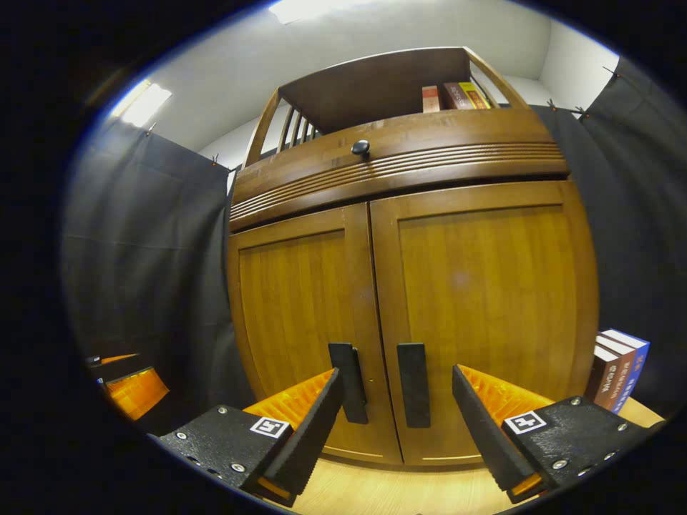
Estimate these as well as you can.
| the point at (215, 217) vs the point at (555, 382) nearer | point at (555, 382) |
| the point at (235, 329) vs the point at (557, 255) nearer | point at (557, 255) |
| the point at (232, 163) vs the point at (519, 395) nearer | point at (519, 395) |
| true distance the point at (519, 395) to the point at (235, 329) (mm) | 449 |
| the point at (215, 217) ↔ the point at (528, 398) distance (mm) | 1434 |
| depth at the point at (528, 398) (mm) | 64 |
